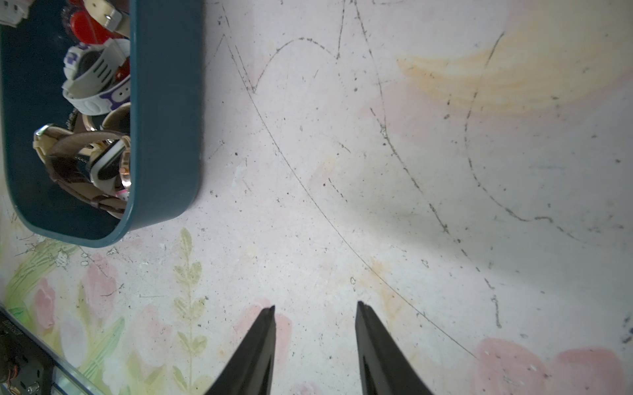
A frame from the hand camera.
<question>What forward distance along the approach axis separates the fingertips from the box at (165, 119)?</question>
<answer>~9.8 cm</answer>
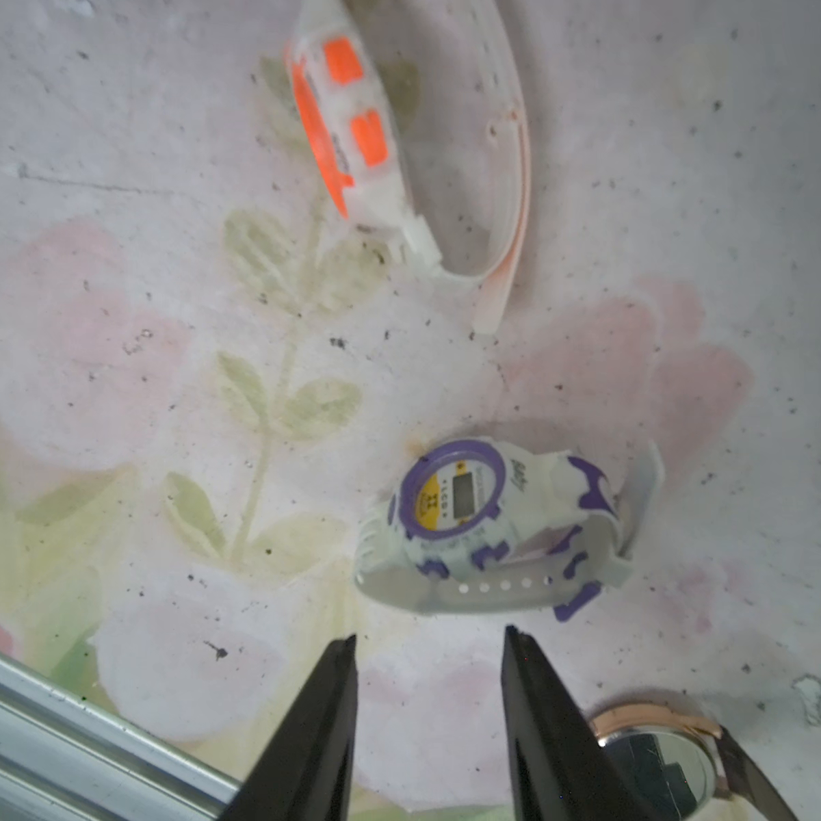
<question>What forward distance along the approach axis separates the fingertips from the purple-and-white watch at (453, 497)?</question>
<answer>~2.1 cm</answer>
